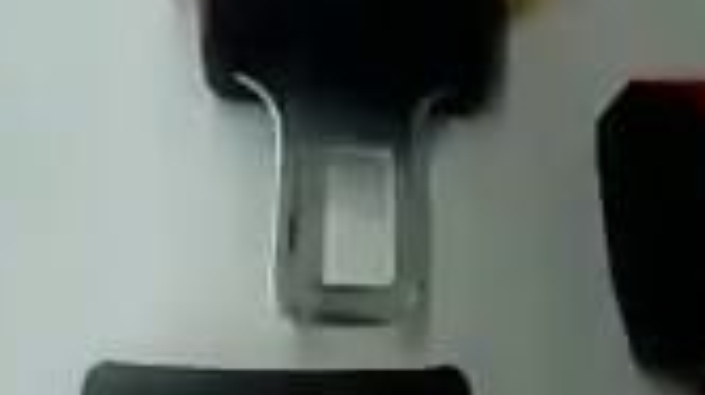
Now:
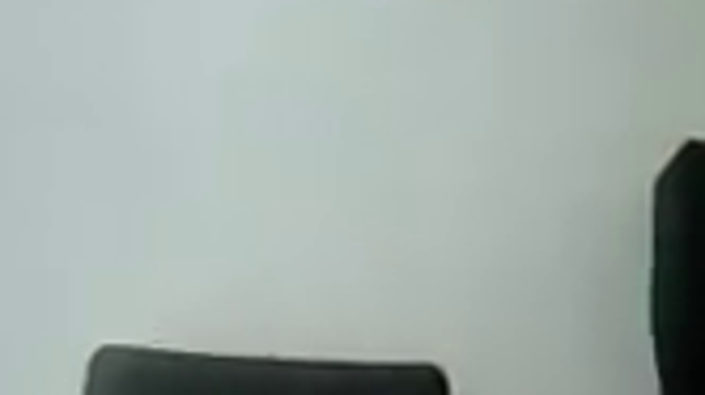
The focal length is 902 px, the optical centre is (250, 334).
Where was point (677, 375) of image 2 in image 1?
[644, 326]
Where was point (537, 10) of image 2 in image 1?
out of view
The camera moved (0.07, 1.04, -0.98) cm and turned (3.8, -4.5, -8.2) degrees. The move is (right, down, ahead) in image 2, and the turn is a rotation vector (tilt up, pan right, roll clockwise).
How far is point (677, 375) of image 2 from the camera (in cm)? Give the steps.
Same point in image 1: (644, 326)
Lens distortion: too large to triangulate
Depth by eye ≈ 13.3 cm
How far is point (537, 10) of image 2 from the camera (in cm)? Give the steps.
Same point in image 1: out of view, so can't triangulate
Depth by eye ≈ 17.2 cm
